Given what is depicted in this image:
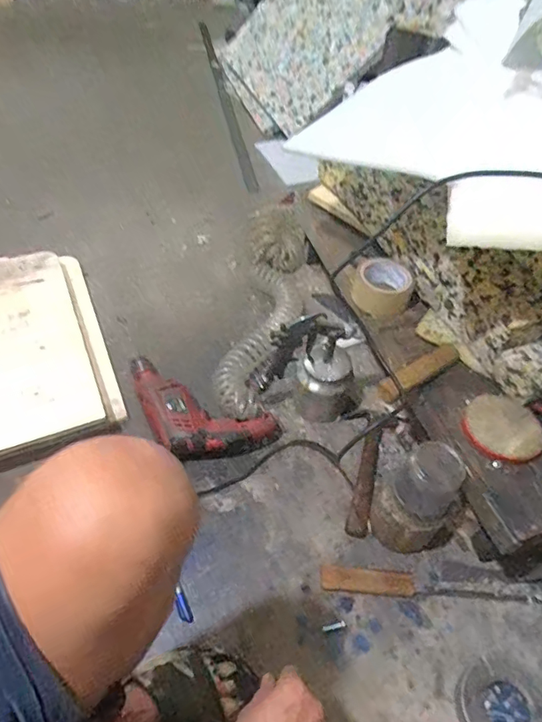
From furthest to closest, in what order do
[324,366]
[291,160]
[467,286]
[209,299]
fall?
[291,160] > [209,299] > [324,366] > [467,286]

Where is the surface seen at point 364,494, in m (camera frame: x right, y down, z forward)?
(0.149, 0.214, 0.775)

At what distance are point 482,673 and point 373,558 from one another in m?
0.192

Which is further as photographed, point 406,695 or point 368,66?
point 368,66

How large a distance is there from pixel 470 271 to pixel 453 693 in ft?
1.904

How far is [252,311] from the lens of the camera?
1.113 meters

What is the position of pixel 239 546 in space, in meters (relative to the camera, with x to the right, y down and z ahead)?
(-0.048, 0.286, 0.747)

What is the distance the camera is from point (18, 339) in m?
0.919

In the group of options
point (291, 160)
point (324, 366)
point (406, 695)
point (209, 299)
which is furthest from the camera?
point (291, 160)

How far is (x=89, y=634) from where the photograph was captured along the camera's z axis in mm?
251

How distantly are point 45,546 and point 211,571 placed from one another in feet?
1.696

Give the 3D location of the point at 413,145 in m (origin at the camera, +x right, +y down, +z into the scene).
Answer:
(0.299, -0.452, 1.016)

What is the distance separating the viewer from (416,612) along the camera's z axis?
693mm

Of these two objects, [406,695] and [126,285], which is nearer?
[406,695]

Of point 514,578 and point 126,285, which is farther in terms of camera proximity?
point 126,285

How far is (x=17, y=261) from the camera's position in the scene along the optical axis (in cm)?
109.3

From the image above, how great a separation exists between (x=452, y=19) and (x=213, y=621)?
1184 mm

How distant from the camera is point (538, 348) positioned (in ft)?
2.274

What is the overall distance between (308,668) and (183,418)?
414mm

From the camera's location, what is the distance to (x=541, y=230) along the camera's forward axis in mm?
525

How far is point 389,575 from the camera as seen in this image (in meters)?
0.722

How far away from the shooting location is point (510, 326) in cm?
66.4

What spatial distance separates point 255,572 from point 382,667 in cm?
21.1
